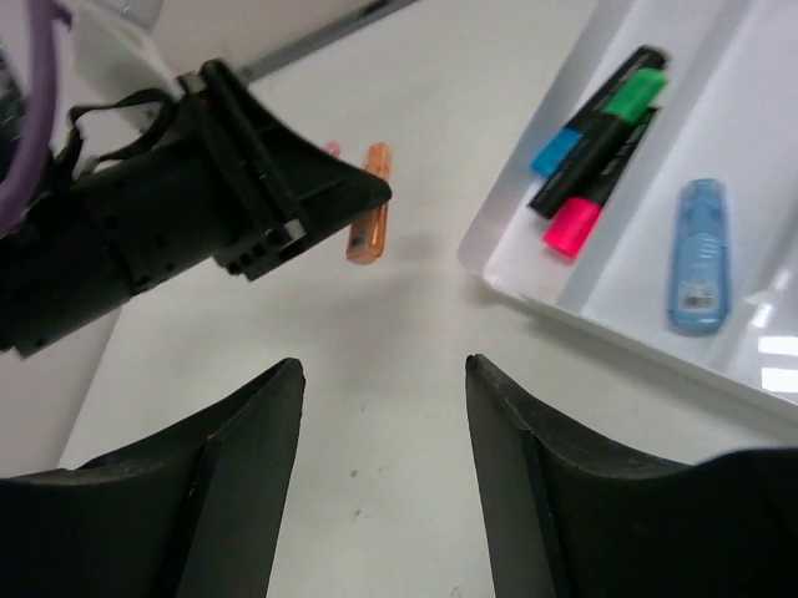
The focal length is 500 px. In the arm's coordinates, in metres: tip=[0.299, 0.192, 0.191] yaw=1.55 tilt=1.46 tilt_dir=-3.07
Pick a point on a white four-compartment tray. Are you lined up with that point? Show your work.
White four-compartment tray: pixel (725, 125)
Spot straight below the gripper: (582, 467)
Gap right in the image ~ 0.123 m
Gap up in the image ~ 0.170 m
Image right, in the arm's axes = (cos(yaw), sin(yaw)) = (cos(1.55), sin(1.55)) = (0.021, 1.000)
Image up, in the arm's axes = (-sin(yaw), cos(yaw)) = (-1.000, 0.021)
Move = gap right * image right + gap up * image up = 0.123 * (0.021, 1.000) + 0.170 * (-1.000, 0.021) = (-0.167, 0.127) m
Target = tip + move = (0.299, 0.192) + (-0.167, 0.127) = (0.132, 0.319) m
Length of the move = sqrt((-0.167)**2 + 0.127**2) = 0.210 m
Lined up (within 0.02 m)? 0.210 >= 0.02, so no
